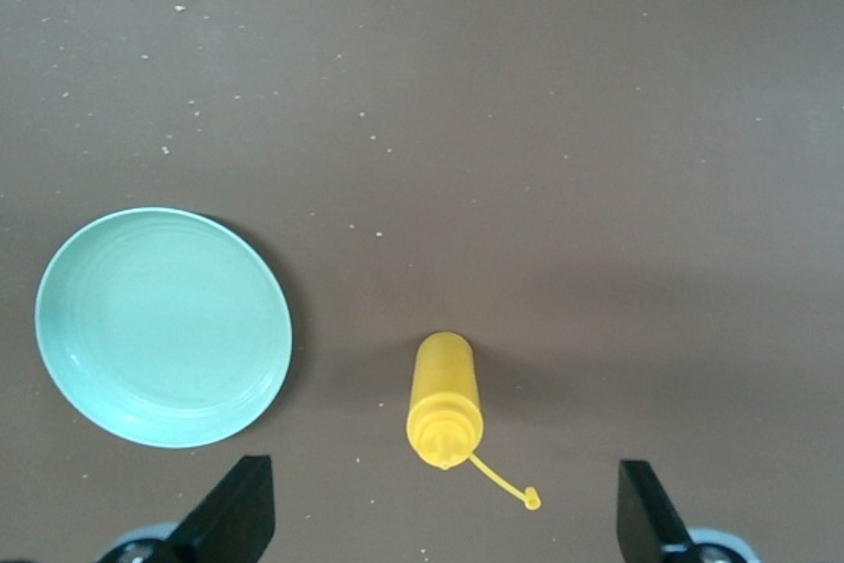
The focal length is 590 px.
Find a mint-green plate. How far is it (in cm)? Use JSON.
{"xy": [163, 320], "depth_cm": 48.2}
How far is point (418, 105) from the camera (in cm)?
46.3
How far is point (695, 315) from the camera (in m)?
0.503
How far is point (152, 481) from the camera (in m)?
0.515
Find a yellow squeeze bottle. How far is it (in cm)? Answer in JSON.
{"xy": [444, 426], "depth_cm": 35.8}
